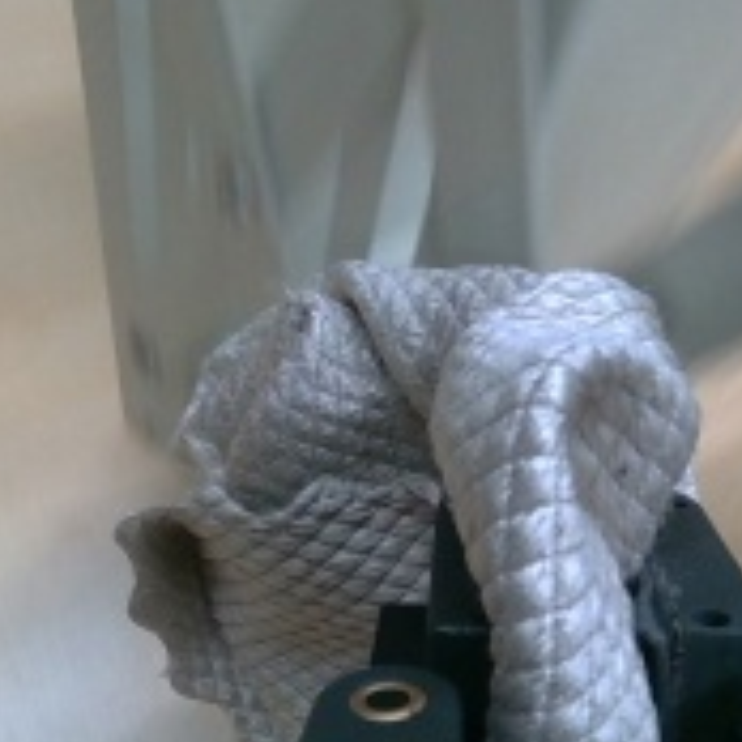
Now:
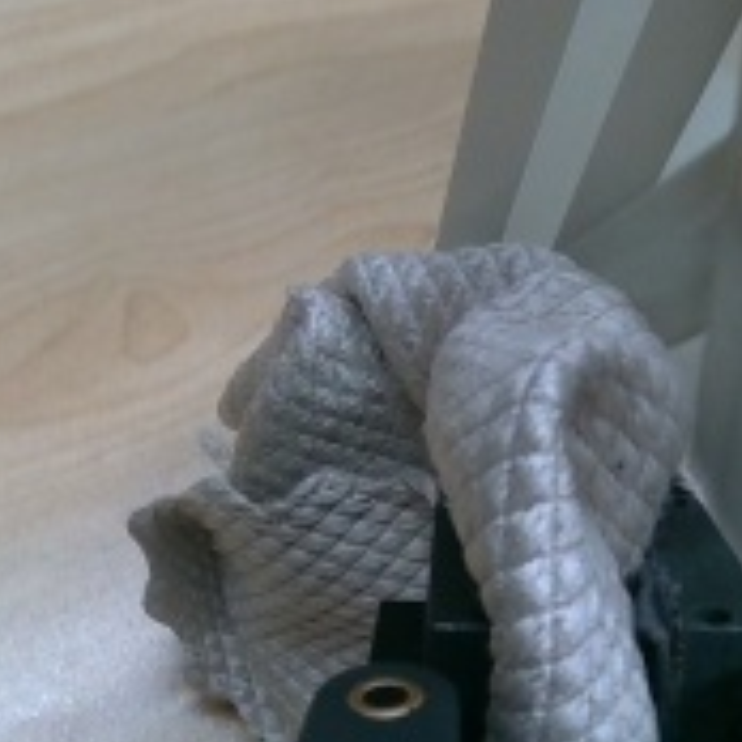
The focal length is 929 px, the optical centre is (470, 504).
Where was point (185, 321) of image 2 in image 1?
out of view
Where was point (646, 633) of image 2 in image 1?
on the gripper
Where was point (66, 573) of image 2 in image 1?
out of view
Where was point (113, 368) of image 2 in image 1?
out of view
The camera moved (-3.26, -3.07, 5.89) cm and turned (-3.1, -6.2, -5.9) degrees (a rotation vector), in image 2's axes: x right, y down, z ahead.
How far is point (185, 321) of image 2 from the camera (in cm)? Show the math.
Match in image 1: out of view, so can't triangulate
Estimated depth ~ 16.3 cm
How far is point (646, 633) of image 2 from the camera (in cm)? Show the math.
Match in image 1: it moves with the camera, so can't triangulate
Estimated depth ~ 8.5 cm
